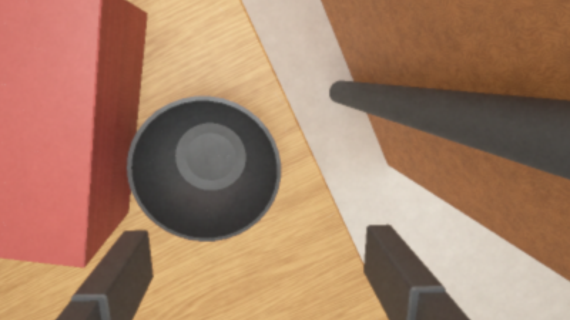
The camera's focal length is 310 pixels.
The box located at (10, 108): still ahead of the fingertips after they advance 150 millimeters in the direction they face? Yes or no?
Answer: no
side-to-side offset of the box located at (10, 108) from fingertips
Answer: 137 millimeters left
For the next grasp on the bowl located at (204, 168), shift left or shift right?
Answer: left
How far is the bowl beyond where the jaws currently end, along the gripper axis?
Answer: approx. 146 millimeters
